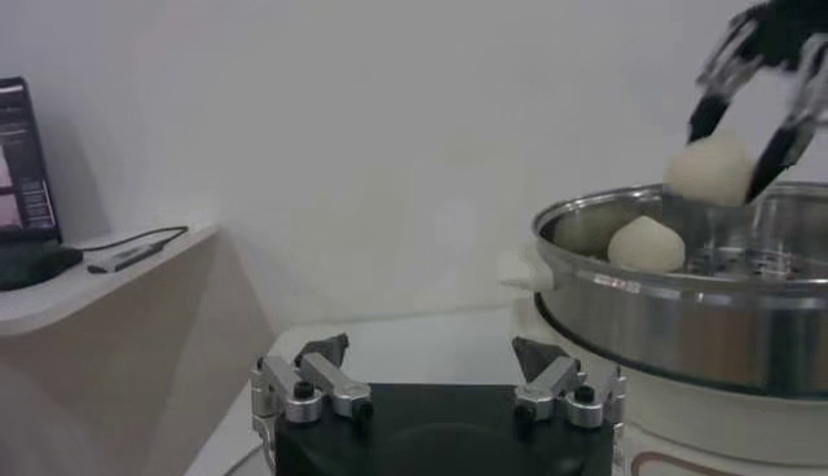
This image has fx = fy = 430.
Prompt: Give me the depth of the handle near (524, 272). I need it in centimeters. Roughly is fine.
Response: 36 cm

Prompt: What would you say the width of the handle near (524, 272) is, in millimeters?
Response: 47 mm

